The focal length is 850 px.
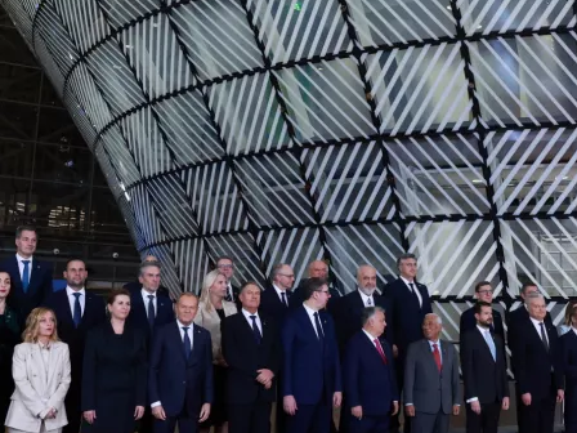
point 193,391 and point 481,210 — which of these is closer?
point 193,391

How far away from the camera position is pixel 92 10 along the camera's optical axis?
20185 millimetres

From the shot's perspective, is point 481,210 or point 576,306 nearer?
point 576,306

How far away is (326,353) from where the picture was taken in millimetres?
8297

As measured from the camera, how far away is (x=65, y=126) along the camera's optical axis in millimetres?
42748

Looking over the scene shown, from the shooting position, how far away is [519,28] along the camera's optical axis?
48.4ft

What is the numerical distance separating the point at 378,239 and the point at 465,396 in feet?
25.9

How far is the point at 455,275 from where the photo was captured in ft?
53.0

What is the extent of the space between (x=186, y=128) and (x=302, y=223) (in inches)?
146

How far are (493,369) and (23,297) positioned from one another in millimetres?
4972

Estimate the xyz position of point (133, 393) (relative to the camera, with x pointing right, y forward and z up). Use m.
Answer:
(-1.28, 7.14, -1.47)

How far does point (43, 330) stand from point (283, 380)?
239 cm

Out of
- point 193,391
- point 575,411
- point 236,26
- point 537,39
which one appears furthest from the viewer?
point 236,26

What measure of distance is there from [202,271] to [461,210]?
23.7ft

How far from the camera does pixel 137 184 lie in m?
22.9

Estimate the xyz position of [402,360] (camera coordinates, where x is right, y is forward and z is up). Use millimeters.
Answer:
(1359, 10070, -1712)

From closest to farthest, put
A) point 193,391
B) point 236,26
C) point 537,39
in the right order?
1. point 193,391
2. point 537,39
3. point 236,26

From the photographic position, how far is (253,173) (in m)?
18.5

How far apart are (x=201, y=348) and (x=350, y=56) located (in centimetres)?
974

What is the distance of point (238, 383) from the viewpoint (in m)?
7.75

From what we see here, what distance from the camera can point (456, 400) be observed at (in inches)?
363

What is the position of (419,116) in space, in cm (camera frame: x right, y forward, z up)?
(247, 1601, 188)

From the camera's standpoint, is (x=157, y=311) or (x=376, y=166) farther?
(x=376, y=166)
